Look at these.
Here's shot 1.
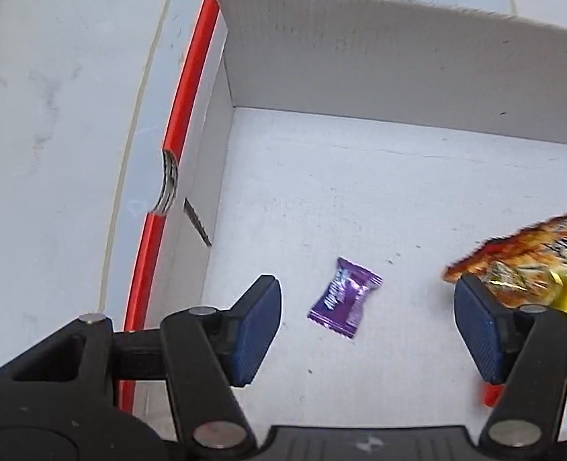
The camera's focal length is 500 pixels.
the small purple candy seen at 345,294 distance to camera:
11.1 in
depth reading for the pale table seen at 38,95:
13.5 in
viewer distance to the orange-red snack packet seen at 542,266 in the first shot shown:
9.0 in
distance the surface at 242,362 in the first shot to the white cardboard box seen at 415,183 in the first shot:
9.0 in
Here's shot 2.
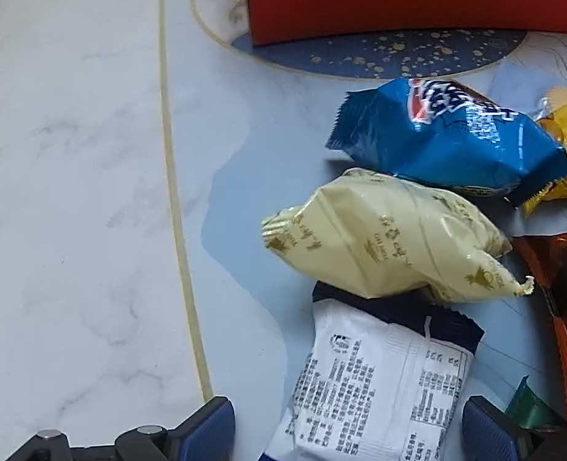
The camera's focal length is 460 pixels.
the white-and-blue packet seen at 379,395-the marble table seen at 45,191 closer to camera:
the white-and-blue packet
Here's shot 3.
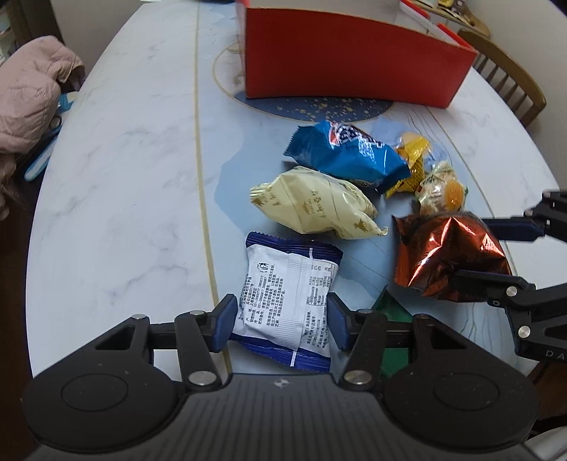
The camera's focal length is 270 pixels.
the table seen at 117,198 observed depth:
7.8 in
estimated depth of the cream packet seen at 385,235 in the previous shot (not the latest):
5.3 in
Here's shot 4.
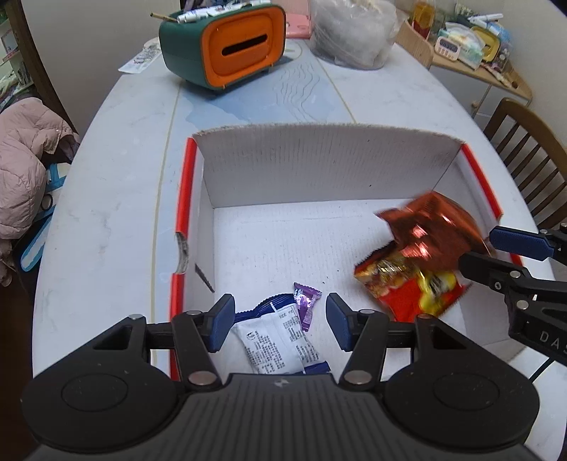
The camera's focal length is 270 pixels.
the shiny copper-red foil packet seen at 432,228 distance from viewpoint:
6.8 in
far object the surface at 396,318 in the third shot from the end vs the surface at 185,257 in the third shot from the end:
the surface at 185,257 in the third shot from the end
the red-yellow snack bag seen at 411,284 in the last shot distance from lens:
7.9 in
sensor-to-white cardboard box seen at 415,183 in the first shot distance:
12.3 in
